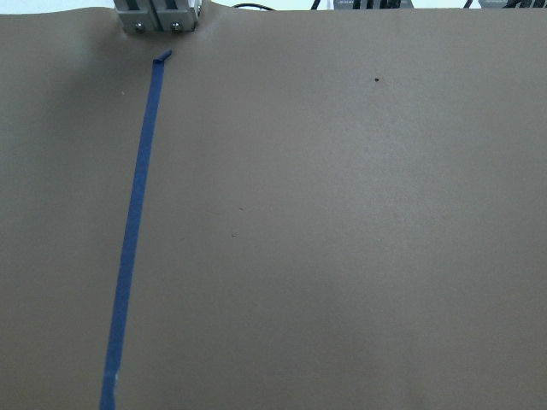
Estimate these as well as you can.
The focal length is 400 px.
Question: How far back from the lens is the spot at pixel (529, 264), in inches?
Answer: 10.6 in

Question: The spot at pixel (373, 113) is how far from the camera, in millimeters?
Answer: 319 mm

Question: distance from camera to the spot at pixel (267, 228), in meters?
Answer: 0.286 m

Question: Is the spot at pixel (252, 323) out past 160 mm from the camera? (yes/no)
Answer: yes

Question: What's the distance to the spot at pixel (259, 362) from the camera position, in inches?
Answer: 9.9 in

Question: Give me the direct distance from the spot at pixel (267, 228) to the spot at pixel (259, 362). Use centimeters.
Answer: 9.0 cm

